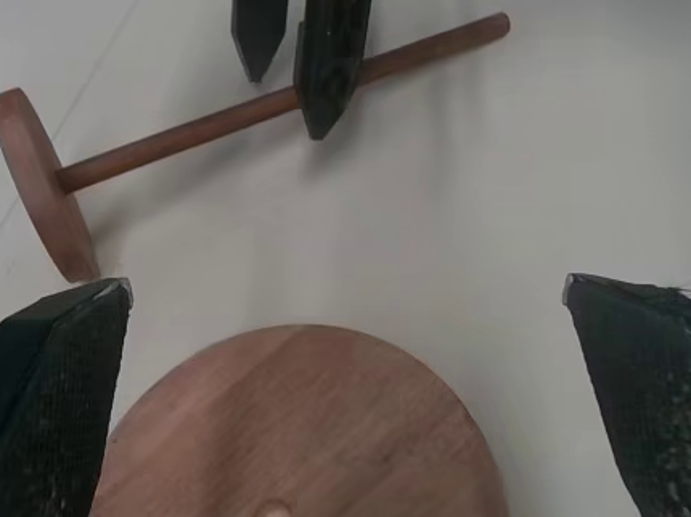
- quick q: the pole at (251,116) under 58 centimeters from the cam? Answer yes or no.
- Yes.
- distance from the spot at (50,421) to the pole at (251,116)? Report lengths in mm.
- 248 millimeters.
